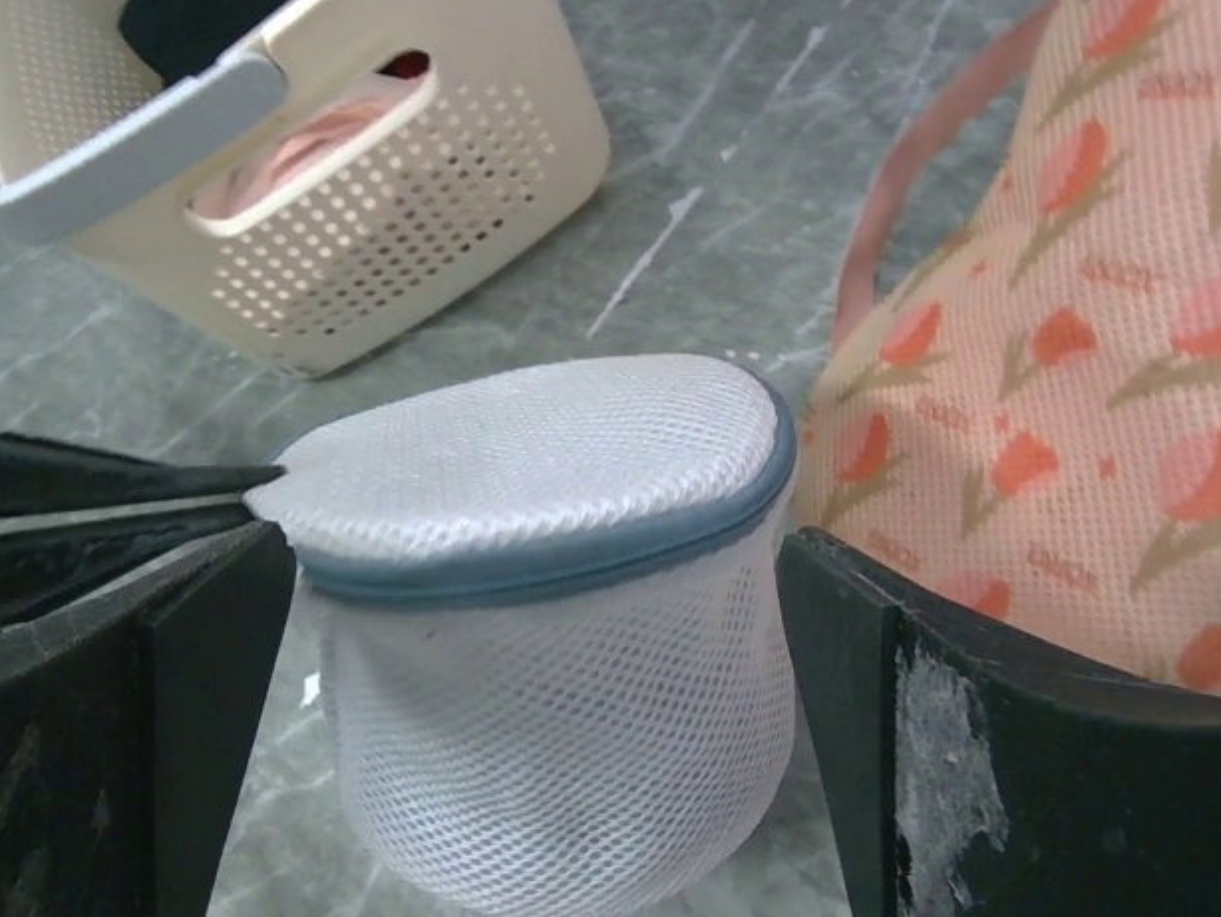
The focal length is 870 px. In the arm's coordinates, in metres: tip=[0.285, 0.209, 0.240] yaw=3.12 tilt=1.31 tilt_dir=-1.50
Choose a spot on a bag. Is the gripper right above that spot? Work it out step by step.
Bag: pixel (1098, 420)
Where the gripper would land: (631, 619)
Error right in the picture: about 0.128 m
Error up in the picture: about 0.070 m
Picture right, in the arm's axes = (cos(yaw), sin(yaw)) = (cos(3.12), sin(3.12)) = (-1.000, 0.022)
Picture up, in the arm's axes = (-sin(yaw), cos(yaw)) = (-0.022, -1.000)
Move = error right * picture right + error up * picture up = 0.128 * (-1.000, 0.022) + 0.070 * (-0.022, -1.000) = (-0.130, -0.067) m
Target = tip + move = (0.285, 0.209) + (-0.130, -0.067) = (0.155, 0.142) m
Length of the move = sqrt((-0.130)^2 + (-0.067)^2) = 0.146 m
Lined up (within 0.02 m)? 0.146 >= 0.02, so no
